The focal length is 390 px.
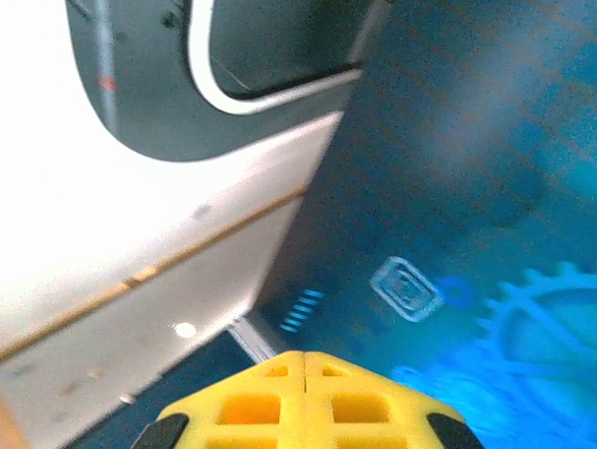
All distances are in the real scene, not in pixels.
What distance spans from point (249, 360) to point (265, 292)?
0.643 ft

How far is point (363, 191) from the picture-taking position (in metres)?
0.550

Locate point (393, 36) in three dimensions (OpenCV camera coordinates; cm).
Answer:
(10.7, -20.9, 42.9)

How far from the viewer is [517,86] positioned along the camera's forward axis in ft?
1.209

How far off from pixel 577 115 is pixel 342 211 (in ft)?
1.049

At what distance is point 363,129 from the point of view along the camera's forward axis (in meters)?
0.508

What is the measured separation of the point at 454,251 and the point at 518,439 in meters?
0.305

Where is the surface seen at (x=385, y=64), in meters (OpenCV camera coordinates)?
(0.101, -0.187, 0.450)

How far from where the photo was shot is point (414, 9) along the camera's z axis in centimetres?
40.2

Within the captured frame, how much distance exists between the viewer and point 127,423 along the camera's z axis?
77.5 centimetres

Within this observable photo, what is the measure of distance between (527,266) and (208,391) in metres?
0.459

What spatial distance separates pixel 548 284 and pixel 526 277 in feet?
0.074

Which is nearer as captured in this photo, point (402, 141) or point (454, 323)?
point (402, 141)

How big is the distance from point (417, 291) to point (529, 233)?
185mm

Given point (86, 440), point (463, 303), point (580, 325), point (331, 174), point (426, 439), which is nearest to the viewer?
point (426, 439)

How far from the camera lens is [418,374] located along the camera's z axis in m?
0.632

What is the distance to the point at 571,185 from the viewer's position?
14.66 inches

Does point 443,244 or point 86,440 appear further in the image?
point 86,440

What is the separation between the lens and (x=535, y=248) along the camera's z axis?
1.381ft

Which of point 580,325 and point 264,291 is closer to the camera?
point 580,325

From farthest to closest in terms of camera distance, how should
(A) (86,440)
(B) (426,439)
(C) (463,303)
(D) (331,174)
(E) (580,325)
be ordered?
(A) (86,440)
(D) (331,174)
(C) (463,303)
(E) (580,325)
(B) (426,439)

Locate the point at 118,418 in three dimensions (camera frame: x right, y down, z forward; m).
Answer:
(-0.368, 0.397, 0.776)

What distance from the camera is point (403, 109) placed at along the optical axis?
1.503 feet
